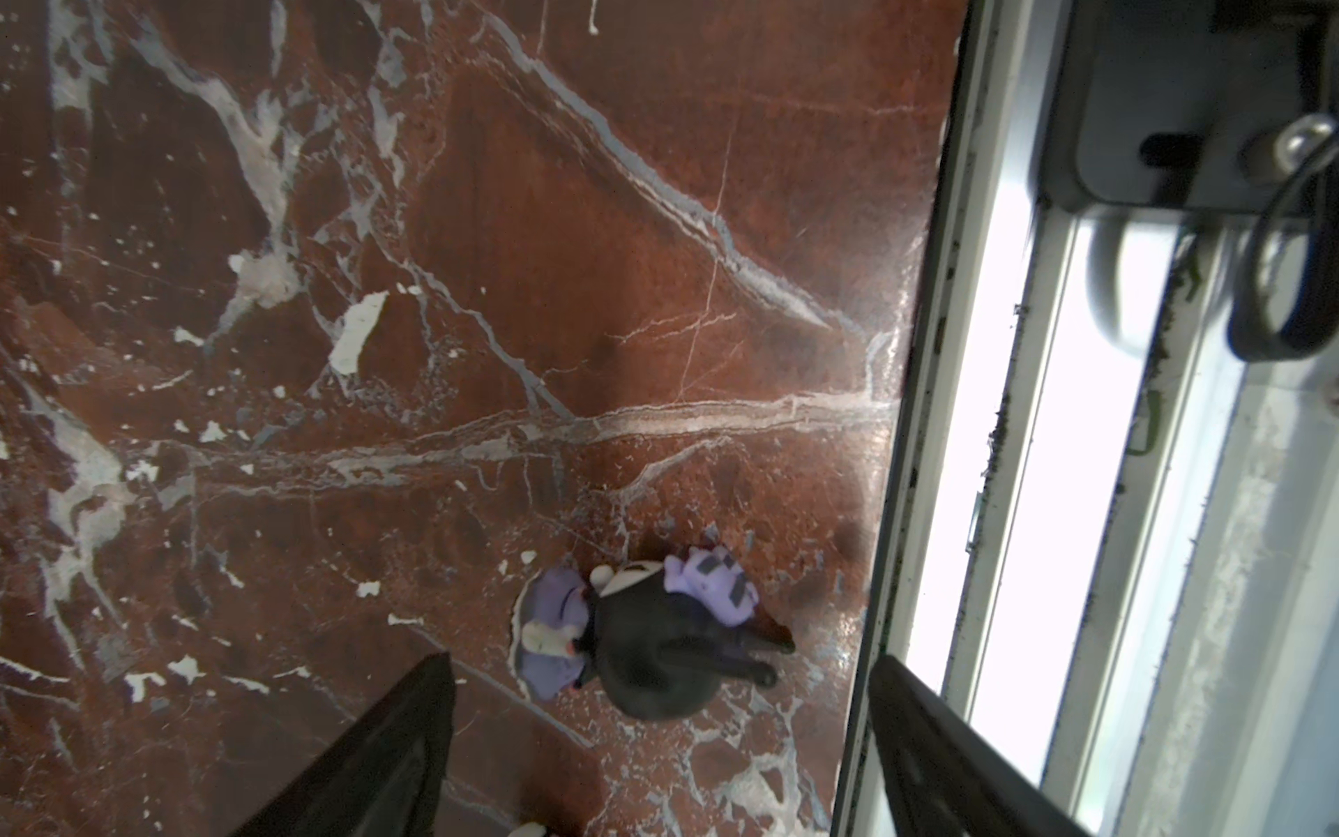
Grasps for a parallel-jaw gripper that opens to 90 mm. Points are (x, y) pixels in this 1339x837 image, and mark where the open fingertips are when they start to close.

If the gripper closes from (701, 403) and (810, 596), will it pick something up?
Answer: No

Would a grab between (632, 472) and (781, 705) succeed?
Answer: Yes

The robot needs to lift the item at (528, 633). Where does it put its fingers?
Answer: [[631, 436], [671, 742]]

